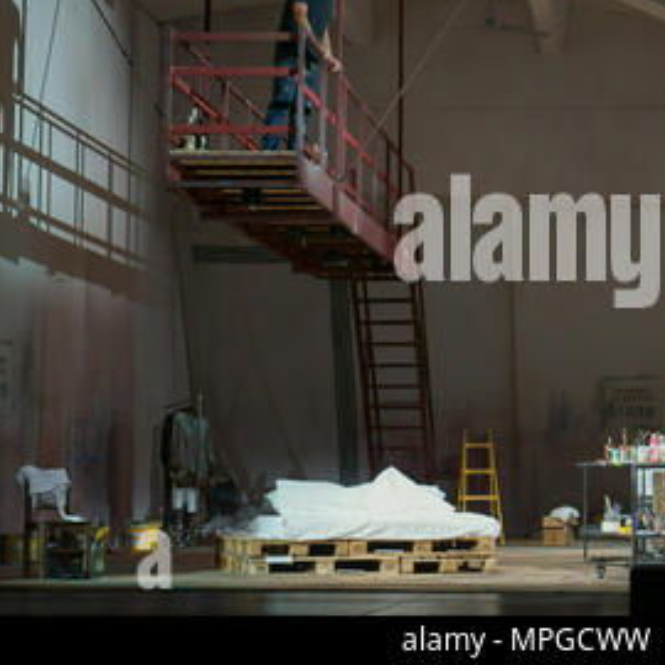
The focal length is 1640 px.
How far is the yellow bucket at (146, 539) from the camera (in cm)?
1564.1
